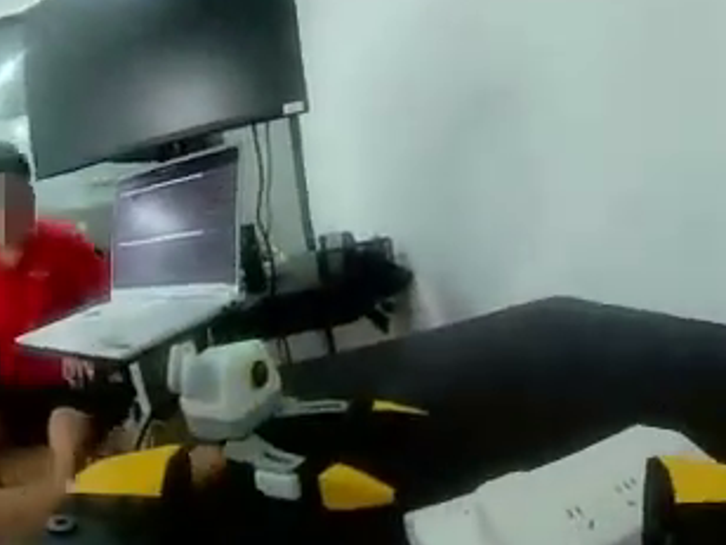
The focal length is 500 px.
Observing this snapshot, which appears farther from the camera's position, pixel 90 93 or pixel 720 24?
pixel 90 93

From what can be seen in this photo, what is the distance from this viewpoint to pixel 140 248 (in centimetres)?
85.8

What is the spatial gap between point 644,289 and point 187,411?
2.269ft

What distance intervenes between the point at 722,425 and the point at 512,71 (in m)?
0.80

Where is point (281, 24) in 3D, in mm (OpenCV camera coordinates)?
(-123, -346, 642)

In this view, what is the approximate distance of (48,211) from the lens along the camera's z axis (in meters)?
2.47

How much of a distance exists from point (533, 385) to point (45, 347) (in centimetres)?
66.8

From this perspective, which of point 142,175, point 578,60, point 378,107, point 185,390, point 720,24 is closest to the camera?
point 185,390

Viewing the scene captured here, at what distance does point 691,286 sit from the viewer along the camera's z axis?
24.55 inches

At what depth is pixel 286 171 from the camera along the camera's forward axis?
2.75 m

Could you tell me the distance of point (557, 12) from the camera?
76.0cm

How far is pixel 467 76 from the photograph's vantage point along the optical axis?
107.9cm

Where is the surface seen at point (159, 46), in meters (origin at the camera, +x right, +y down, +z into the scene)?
(-0.340, -0.356, 0.705)

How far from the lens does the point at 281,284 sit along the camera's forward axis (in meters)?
1.56

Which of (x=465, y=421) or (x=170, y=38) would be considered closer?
(x=465, y=421)

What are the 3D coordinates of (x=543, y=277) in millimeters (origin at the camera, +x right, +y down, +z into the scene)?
(365, 13, 973)

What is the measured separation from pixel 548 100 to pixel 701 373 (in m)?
0.60

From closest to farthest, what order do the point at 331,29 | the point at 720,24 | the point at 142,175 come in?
the point at 720,24 → the point at 142,175 → the point at 331,29

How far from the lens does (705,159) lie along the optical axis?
0.56m

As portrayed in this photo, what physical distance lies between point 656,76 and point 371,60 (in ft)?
3.81

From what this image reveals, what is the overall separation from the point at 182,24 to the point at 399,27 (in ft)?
2.78

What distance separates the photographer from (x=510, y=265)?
1.07 m
